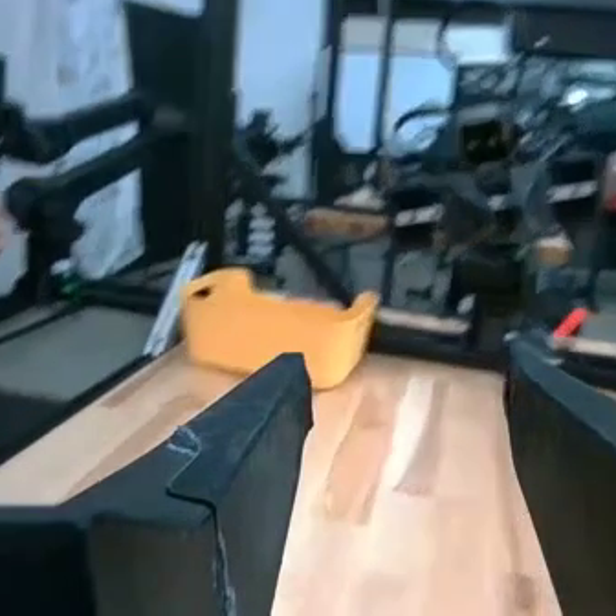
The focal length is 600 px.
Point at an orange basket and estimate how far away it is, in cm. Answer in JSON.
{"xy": [246, 325], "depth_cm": 61.3}
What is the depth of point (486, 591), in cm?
36.5
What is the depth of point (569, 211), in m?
0.530
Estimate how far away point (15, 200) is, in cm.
76.5
